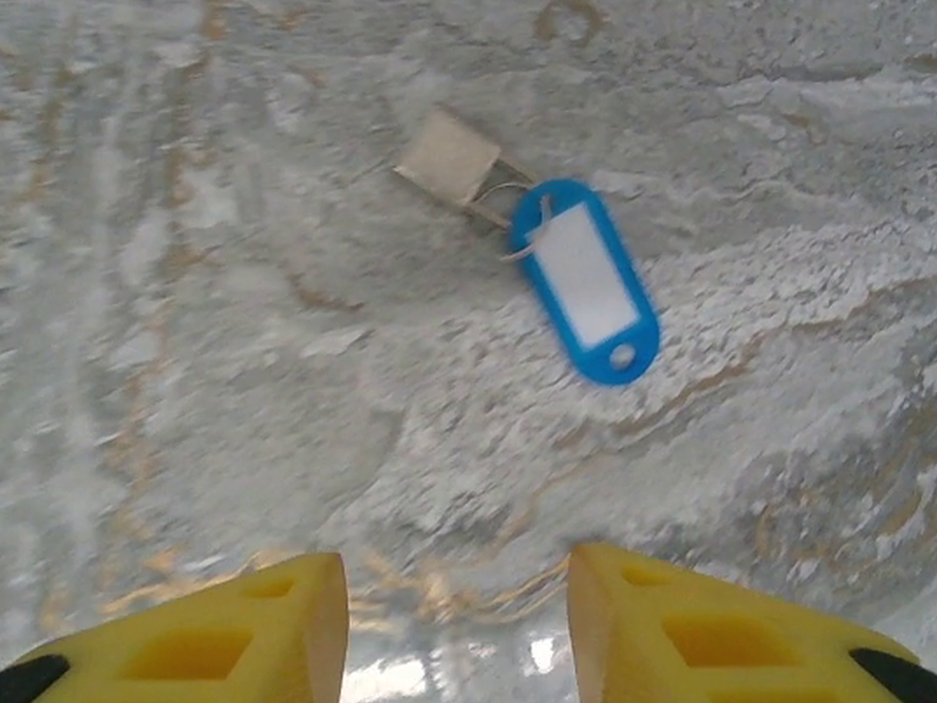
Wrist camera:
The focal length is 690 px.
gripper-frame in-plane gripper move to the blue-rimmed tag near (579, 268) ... right by 2.7 cm / up by 1.9 cm
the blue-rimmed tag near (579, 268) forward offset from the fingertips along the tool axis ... 7.1 cm
